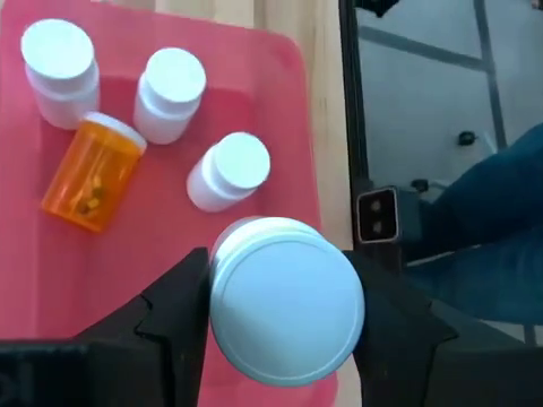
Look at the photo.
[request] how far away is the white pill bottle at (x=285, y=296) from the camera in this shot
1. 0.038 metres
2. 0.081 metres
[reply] 2. 0.081 metres
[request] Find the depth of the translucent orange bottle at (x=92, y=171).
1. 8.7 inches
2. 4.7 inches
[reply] 1. 8.7 inches
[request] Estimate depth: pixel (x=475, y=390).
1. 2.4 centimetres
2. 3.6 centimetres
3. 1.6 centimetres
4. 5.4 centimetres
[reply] 4. 5.4 centimetres
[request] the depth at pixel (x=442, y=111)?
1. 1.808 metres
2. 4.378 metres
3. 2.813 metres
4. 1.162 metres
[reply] 1. 1.808 metres
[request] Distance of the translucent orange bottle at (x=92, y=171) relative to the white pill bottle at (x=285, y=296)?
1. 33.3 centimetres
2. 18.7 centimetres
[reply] 2. 18.7 centimetres
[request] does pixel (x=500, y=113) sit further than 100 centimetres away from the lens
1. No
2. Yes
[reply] 2. Yes
